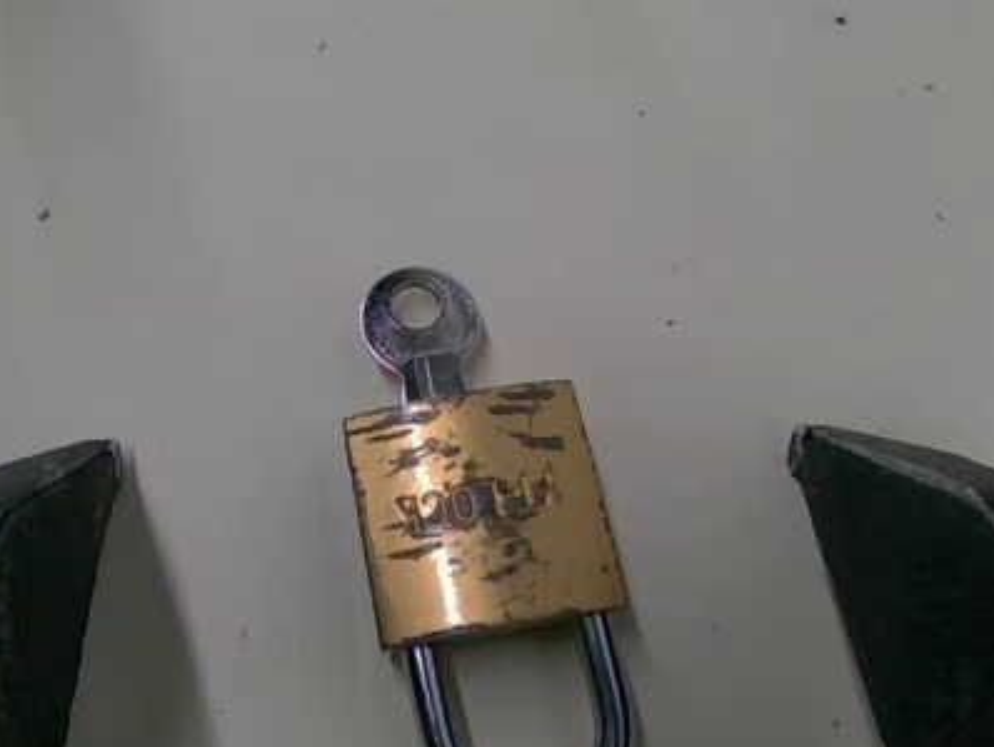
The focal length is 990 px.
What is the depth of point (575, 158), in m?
0.12
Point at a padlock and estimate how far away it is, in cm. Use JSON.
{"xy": [485, 528], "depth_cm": 9.3}
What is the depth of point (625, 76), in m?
0.12
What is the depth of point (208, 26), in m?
0.12
